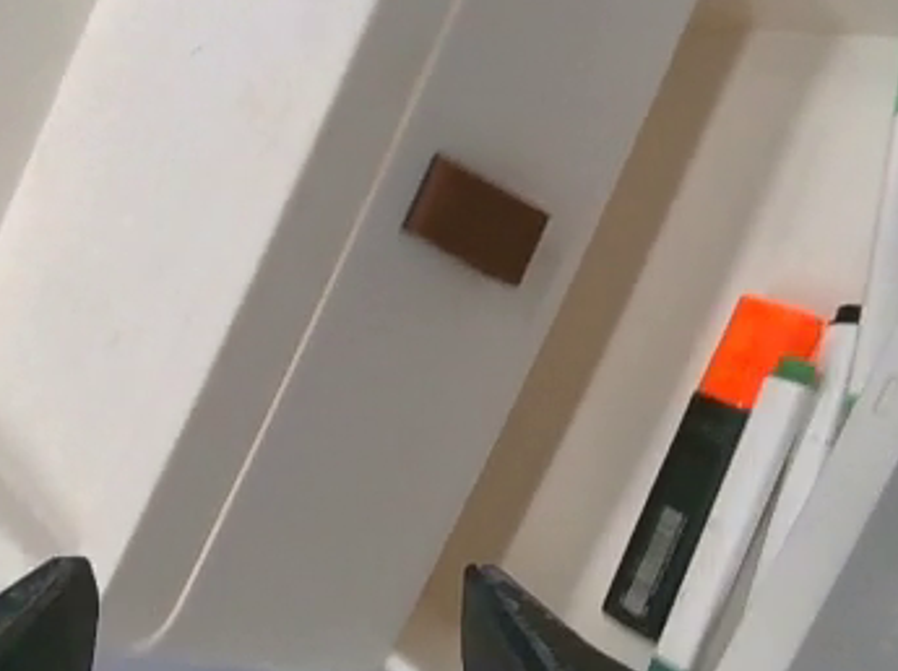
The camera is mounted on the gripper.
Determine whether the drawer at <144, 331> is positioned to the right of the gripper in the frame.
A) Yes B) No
B
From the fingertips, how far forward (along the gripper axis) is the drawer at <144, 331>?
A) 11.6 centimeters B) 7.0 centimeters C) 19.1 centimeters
A
